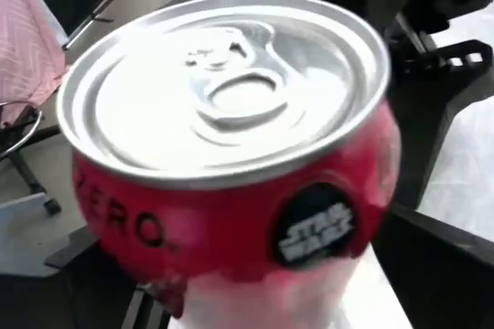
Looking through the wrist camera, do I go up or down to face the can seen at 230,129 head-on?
up
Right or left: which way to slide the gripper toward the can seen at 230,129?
left
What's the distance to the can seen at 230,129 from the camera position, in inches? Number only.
2.5
